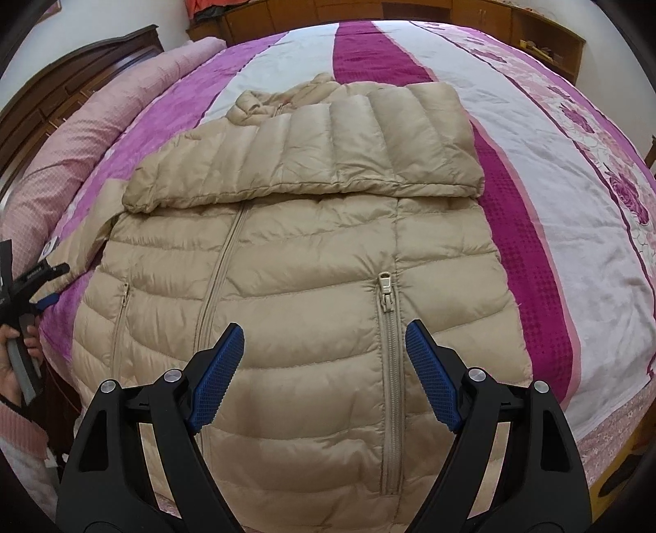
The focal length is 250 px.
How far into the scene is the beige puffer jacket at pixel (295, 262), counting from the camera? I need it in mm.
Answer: 170 mm
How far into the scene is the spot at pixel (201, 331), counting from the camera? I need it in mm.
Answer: 157 mm
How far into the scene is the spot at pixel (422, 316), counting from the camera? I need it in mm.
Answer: 140 mm
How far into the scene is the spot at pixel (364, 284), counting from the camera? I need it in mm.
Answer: 158 mm
